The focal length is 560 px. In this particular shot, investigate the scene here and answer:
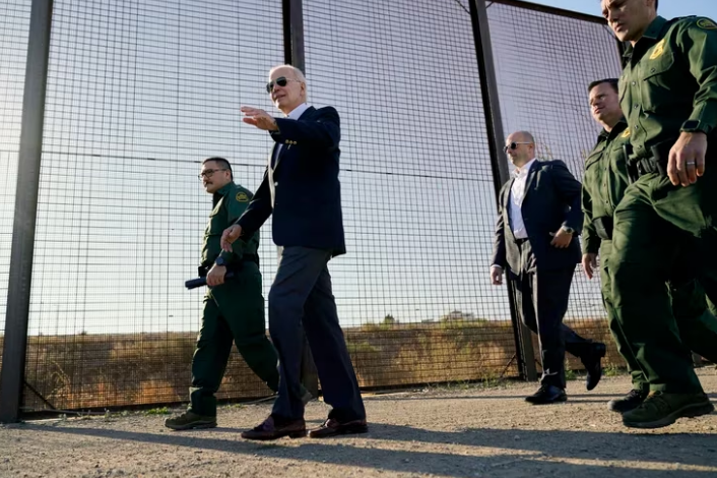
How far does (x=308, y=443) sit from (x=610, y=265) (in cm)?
138

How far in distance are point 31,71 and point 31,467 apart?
3103 mm

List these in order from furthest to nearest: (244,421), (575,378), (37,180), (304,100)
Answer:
(575,378), (37,180), (244,421), (304,100)

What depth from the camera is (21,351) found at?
12.7 feet

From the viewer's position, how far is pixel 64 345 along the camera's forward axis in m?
3.97

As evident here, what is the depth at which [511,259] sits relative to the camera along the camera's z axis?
157 inches

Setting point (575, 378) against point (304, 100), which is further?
point (575, 378)

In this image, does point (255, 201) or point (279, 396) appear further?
point (255, 201)

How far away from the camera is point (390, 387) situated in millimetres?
4887

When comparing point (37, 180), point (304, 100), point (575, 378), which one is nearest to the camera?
point (304, 100)

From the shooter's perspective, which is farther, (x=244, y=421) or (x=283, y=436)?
(x=244, y=421)

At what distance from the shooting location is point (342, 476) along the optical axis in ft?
5.35

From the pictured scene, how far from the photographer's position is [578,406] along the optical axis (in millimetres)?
3193

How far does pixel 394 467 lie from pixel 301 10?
4.28m

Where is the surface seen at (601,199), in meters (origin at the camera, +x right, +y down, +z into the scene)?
(1.25, -0.20, 2.89)

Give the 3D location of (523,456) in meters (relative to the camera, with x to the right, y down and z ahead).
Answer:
(0.52, 0.68, 1.78)

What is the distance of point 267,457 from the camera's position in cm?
202

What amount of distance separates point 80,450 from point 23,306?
1.71 m

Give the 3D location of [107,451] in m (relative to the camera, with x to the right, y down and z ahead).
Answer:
(-1.13, 0.95, 2.53)

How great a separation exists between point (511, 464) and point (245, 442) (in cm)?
124

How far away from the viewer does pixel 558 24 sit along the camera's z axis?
6.22m

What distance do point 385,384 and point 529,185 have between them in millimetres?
2149

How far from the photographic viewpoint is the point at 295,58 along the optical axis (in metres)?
4.82
